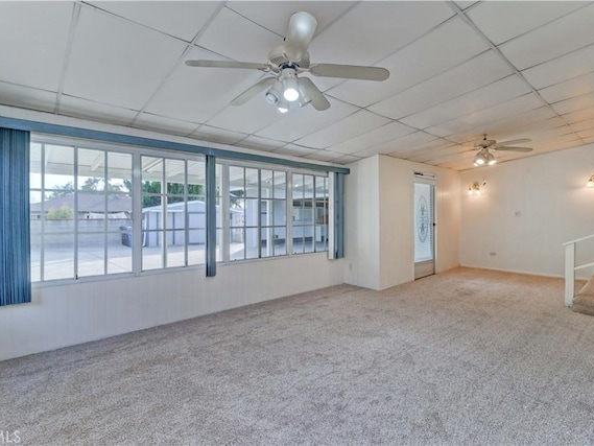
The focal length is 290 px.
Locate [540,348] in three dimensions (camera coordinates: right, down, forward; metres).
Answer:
(2.42, 1.25, 2.91)

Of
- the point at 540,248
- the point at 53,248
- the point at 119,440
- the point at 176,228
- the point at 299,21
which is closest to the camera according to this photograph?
the point at 299,21

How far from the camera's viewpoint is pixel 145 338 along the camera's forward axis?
3.30m

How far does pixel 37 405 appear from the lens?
2.14 meters

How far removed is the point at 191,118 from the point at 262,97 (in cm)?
97

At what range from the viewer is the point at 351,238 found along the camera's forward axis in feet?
19.1

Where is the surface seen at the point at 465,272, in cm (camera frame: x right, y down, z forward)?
(385, 113, 672)

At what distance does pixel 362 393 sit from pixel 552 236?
618cm

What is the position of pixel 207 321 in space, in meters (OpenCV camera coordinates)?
(-1.18, 1.28, 3.85)

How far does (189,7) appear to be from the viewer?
5.53ft

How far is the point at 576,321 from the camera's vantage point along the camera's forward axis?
3.62 metres

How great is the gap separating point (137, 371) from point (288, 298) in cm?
264

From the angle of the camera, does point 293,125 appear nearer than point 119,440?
No

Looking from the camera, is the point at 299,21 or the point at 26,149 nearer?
the point at 299,21

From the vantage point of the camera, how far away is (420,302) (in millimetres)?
4529

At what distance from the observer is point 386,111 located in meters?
3.24

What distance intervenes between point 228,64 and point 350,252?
4.62 meters

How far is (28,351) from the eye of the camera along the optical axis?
9.67 ft

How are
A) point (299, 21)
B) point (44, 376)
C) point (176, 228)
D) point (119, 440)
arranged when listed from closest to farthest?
point (299, 21) < point (119, 440) < point (44, 376) < point (176, 228)

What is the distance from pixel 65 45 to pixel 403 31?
226 cm

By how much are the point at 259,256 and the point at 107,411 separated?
115 inches

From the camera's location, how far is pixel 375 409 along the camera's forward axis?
6.70 feet

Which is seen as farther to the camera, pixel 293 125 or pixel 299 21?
pixel 293 125
